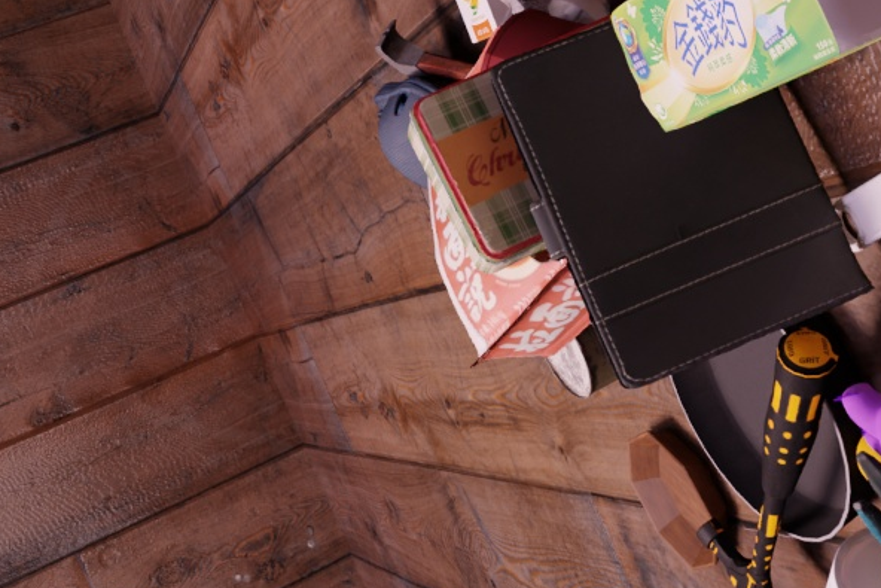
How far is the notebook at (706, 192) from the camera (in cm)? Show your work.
Endpoints: (602, 22), (745, 344)
Physical size ≈ 20.7 cm
Size in pixels = √((745 − 602)² + (344 − 22)²) = 352 px
Focal length ≈ 1370 px
Depth = focal length × physical size / size in pixels = 1370 × 20.7 / 352 = 80.6 cm
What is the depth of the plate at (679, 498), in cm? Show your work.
Endpoints: (640, 435), (715, 562)
Physical size ≈ 12.7 cm
Size in pixels = √((715 − 640)² + (562 − 435)²) = 147 px
Depth = focal length × physical size / size in pixels = 1370 × 12.7 / 147 = 118.4 cm
